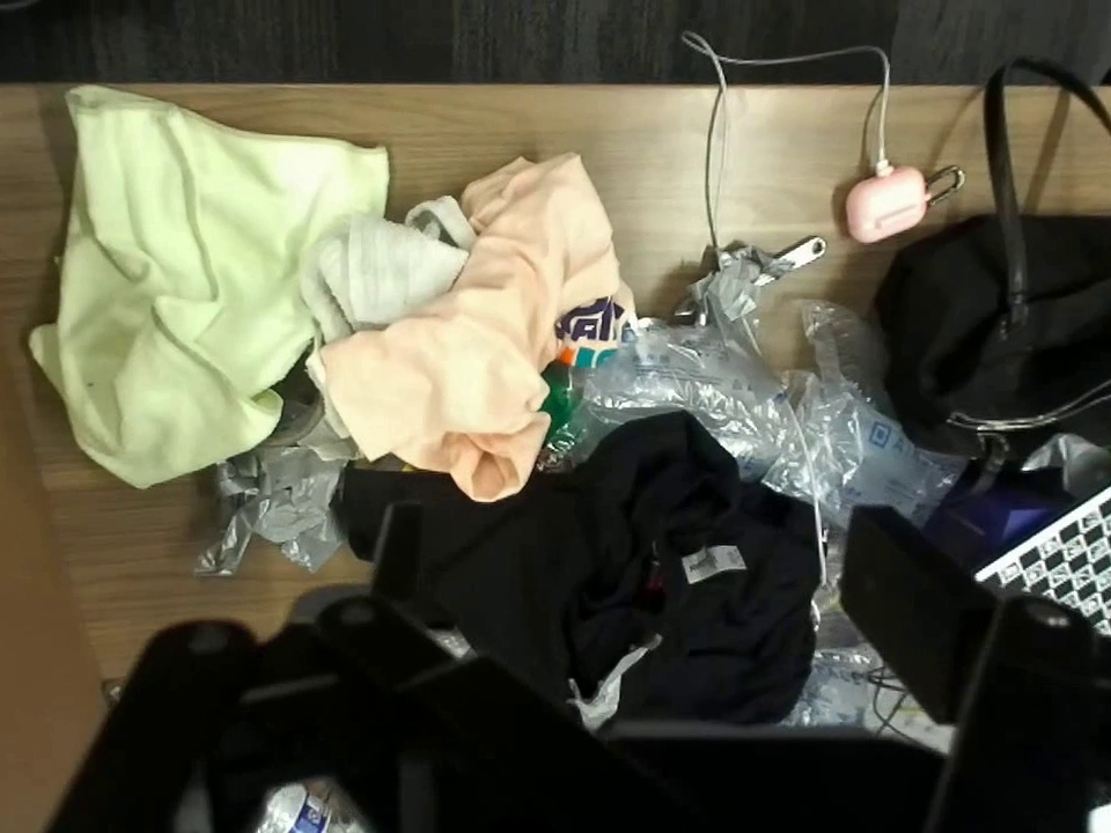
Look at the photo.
Query: Which is the more distant of the pink case and the pale yellow-green towel?
Result: The pink case
Query: Measure how far the greyish white cloth at (387,271) and the black handbag at (1068,336) are from each other.
Result: 57.0 cm
Query: Let me know whether the pink case exceeds 3.1 cm in width. (yes/no)
Result: Yes
Query: Distance between the crumpled black garment at (488,554) and the table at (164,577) please
Result: 27.6 cm
Query: Of the peach t-shirt and the black handbag, which sits deeper in the scene?
Result: The black handbag
Query: Length of the straight line joining the peach t-shirt at (478,348) and the pink case at (887,204)?
Result: 38.6 cm
